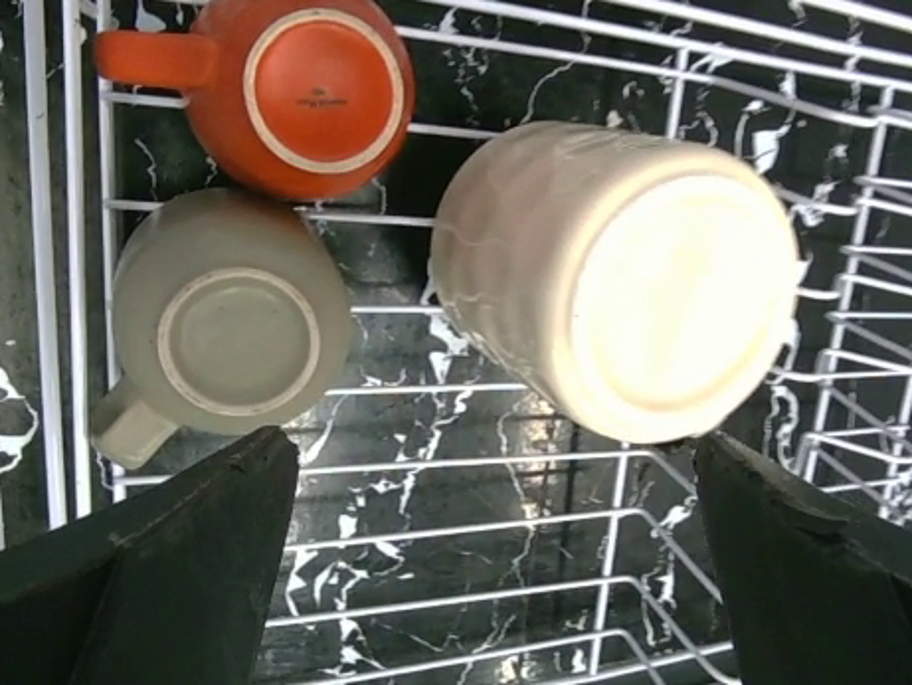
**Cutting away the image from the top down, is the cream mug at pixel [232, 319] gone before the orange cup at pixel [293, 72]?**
no

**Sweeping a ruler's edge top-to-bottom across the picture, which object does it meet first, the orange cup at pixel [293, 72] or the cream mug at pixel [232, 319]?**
the orange cup

